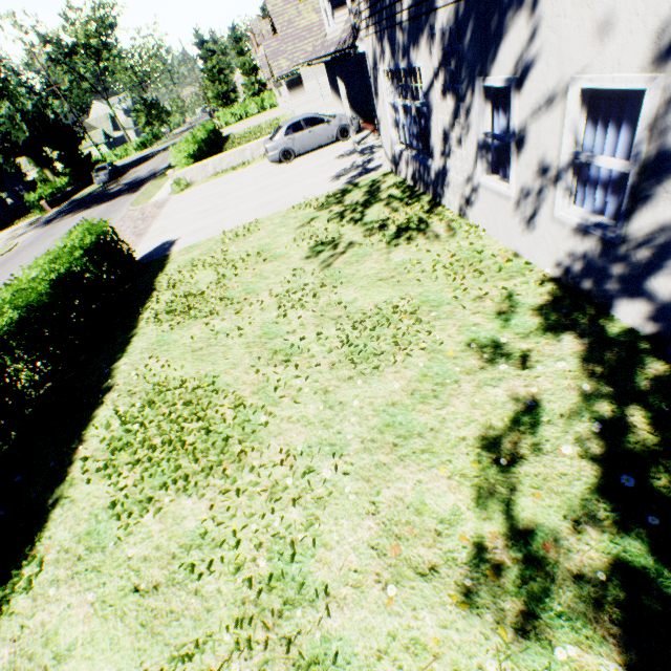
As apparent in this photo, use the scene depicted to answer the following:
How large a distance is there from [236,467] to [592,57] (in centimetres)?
600

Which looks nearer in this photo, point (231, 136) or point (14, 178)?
point (231, 136)

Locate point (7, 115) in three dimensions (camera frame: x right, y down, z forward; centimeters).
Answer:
(-3070, -2058, 3144)

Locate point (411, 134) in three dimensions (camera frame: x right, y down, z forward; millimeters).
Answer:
(2078, -5489, 9172)

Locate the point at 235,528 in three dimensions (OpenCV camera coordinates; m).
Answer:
(-1.10, 2.13, 3.69)

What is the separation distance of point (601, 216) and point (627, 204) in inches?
29.8

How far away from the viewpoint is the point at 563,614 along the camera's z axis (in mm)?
2488

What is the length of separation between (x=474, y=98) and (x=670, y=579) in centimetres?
644

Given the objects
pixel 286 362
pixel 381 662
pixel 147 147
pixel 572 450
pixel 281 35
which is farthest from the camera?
pixel 147 147

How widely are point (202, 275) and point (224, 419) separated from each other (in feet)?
18.8

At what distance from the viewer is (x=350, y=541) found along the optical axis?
3.28m

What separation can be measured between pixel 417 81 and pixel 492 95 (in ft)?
34.5

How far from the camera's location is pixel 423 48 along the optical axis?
6.48 metres

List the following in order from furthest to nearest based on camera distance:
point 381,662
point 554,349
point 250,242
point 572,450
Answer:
1. point 250,242
2. point 554,349
3. point 572,450
4. point 381,662

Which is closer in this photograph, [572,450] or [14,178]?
[572,450]

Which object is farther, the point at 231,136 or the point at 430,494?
the point at 231,136

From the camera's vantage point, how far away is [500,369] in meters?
4.23

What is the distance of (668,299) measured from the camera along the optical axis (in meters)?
3.54

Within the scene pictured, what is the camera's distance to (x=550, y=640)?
2.38 m

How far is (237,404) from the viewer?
5.17m

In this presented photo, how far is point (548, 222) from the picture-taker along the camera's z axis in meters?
4.86

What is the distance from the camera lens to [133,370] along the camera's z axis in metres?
6.77

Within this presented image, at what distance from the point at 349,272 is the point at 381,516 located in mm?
4921
